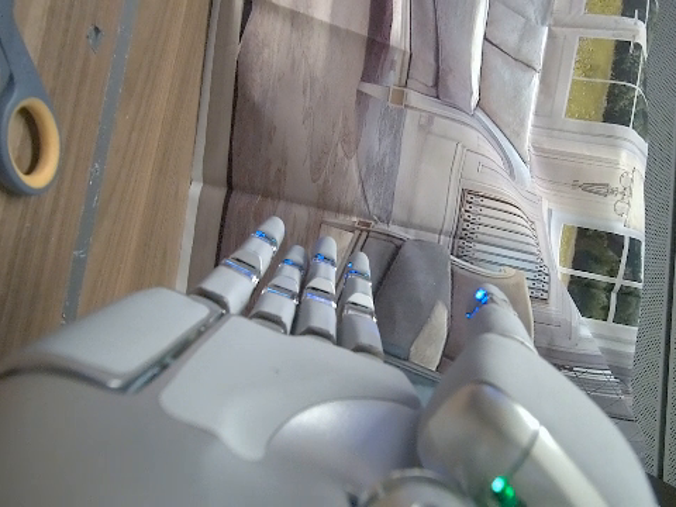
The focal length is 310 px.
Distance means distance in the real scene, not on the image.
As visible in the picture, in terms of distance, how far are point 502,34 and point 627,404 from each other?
0.696 metres

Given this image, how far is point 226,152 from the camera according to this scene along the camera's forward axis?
1.507ft

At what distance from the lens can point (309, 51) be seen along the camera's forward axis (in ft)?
1.461

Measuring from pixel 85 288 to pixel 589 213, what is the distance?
2.552ft

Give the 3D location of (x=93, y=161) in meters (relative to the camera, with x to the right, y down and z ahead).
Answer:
(-0.187, -0.065, 0.259)

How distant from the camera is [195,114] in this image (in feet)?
1.463

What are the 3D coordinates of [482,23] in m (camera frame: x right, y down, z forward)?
(0.269, -0.394, 0.567)

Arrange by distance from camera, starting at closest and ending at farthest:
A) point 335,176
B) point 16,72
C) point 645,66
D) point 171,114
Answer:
point 16,72 < point 171,114 < point 335,176 < point 645,66

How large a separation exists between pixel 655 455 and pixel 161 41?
1.710 m

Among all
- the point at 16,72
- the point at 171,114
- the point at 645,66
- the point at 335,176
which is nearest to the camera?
the point at 16,72

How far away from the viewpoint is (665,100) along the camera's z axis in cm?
111.8

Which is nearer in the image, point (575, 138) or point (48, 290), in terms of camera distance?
point (48, 290)

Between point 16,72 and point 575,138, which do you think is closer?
point 16,72

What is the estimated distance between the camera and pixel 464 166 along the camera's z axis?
0.469 meters

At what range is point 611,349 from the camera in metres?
0.582

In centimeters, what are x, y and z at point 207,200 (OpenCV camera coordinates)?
(-18.6, -7.0, 47.0)

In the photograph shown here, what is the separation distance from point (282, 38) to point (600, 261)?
68.1 centimetres

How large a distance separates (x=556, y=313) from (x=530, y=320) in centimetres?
5.4

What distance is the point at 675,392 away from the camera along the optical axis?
982 millimetres

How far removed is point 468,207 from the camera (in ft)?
1.539

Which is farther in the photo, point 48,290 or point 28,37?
point 48,290

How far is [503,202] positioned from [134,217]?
492mm

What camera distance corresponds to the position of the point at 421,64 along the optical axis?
1.545ft
